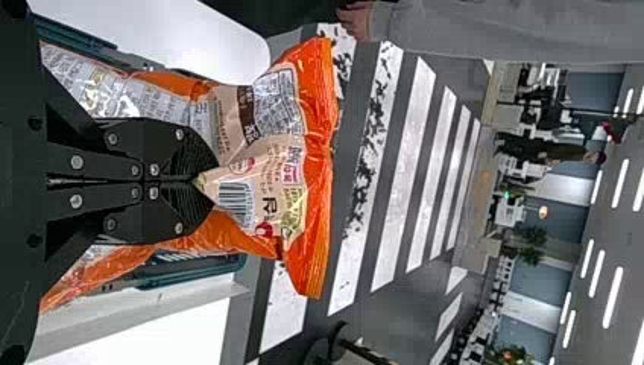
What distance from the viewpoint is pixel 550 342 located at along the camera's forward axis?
39.665ft

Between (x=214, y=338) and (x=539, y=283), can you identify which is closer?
(x=214, y=338)

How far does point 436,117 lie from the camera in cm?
373.3

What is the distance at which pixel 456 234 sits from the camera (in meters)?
5.91

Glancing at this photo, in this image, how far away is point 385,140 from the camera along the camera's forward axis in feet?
9.05

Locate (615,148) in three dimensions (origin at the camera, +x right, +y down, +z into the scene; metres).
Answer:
(8.763, -0.976, 9.737)

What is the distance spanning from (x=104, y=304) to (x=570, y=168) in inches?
608.59

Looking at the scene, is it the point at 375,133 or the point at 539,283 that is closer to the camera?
the point at 375,133

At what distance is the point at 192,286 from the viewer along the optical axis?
21.11 inches

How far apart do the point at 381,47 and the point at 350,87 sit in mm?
490

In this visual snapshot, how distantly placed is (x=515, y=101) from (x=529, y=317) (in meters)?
10.57

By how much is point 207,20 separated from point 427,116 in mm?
3238

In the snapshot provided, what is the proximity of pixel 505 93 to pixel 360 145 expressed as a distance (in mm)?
4850

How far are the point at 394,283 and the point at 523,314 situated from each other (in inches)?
485.95

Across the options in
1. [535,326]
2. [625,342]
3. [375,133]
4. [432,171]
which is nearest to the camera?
[375,133]

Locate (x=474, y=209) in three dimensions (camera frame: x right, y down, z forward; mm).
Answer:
(2925, 540, 6302)

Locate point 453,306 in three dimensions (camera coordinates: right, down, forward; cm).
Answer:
(291.5, 279.0, 728.4)

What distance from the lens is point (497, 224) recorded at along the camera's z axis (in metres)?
8.25

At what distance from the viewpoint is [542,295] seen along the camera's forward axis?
12641 millimetres

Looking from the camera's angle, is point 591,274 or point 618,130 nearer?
point 618,130

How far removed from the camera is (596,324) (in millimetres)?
7186

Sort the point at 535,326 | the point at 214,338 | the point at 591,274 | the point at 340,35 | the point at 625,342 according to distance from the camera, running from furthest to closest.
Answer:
1. the point at 535,326
2. the point at 591,274
3. the point at 625,342
4. the point at 340,35
5. the point at 214,338

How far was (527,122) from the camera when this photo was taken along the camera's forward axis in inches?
303.02
